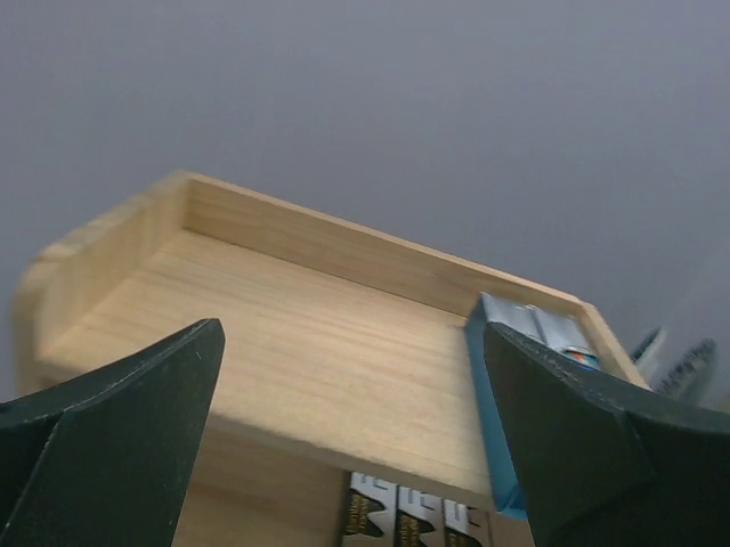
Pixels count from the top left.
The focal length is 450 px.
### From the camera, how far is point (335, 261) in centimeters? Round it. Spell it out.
forty-one centimetres

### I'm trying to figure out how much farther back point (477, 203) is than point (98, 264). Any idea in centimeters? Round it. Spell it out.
thirty-five centimetres

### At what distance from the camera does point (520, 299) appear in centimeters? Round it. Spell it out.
forty-one centimetres

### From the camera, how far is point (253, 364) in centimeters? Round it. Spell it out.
twenty-nine centimetres

